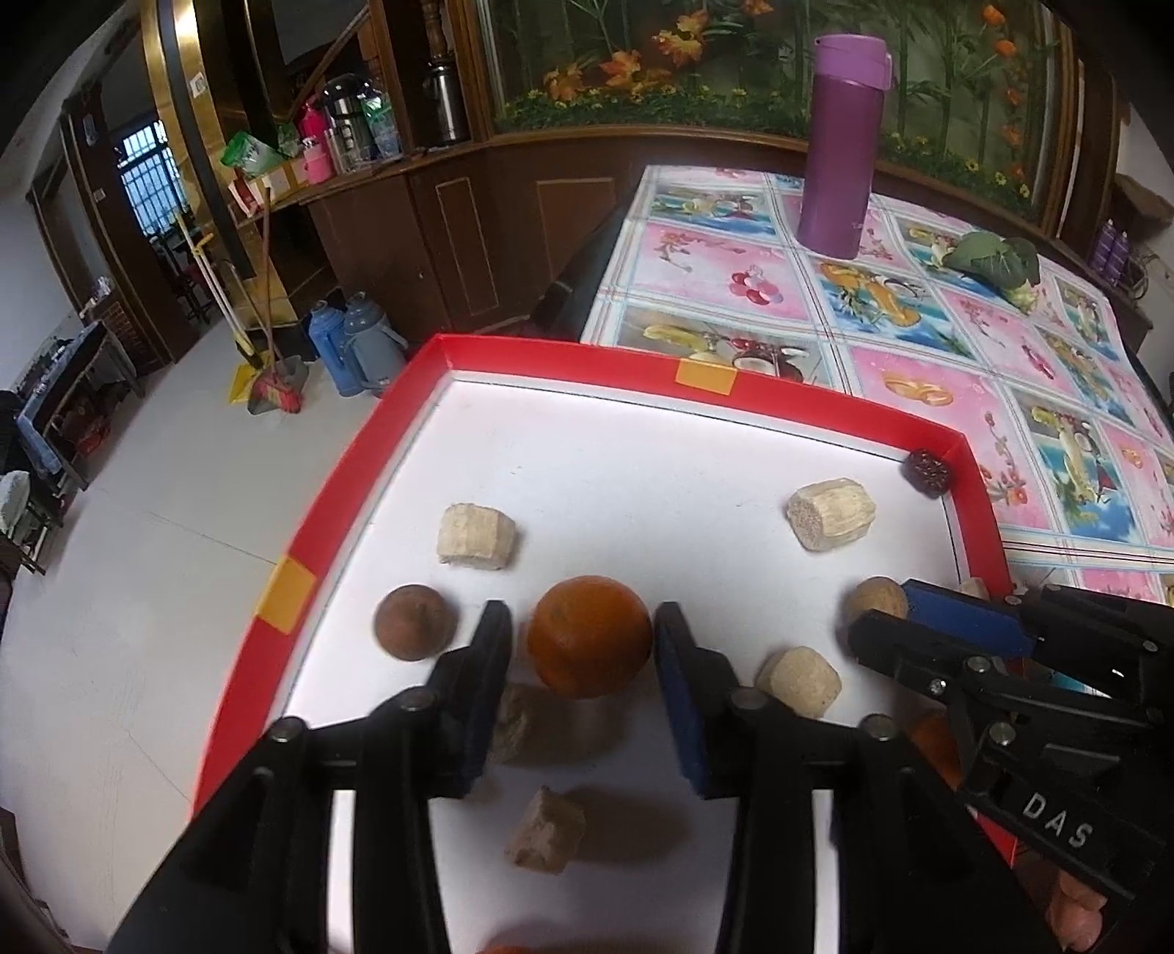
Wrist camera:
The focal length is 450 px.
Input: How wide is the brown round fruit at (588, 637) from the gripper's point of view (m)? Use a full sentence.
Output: To fit around the brown round fruit at (588, 637), the fingers should spread 0.031 m.
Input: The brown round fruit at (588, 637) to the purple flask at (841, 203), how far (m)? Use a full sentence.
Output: The distance of the brown round fruit at (588, 637) from the purple flask at (841, 203) is about 0.407 m.
